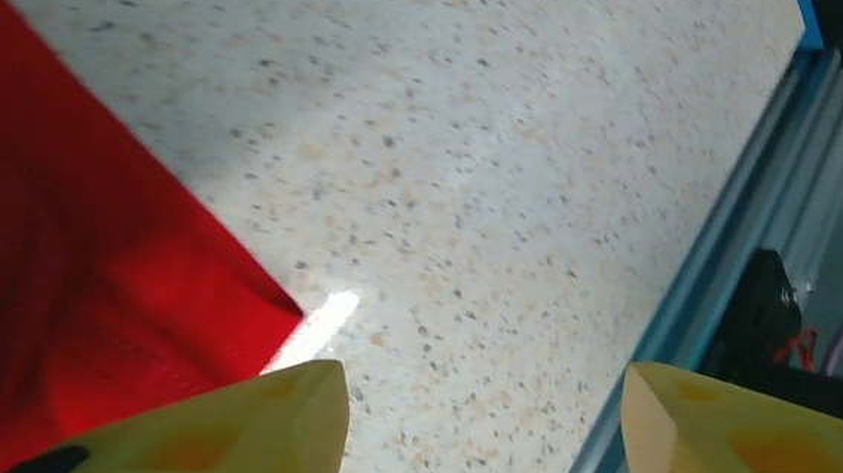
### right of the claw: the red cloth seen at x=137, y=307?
no

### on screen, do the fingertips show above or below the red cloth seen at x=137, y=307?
In the shot, the fingertips are below the red cloth seen at x=137, y=307.

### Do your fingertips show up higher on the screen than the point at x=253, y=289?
No.

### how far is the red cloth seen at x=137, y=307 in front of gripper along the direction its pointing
0.037 m in the pointing direction.

